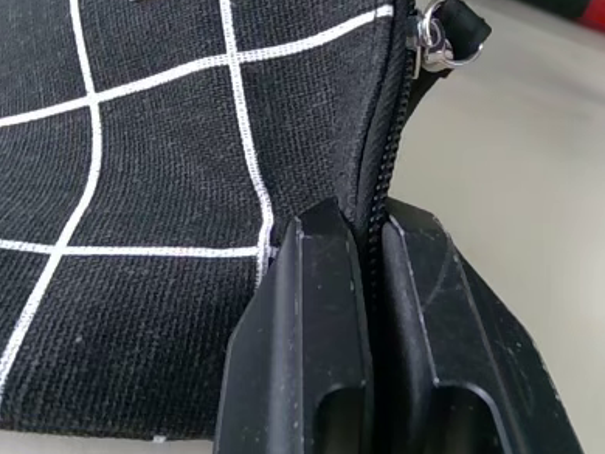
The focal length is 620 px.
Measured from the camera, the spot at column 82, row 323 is 101 mm away.
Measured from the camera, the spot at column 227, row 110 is 122 mm away.
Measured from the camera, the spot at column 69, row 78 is 142 mm away.
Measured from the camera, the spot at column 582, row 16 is 215 mm away.
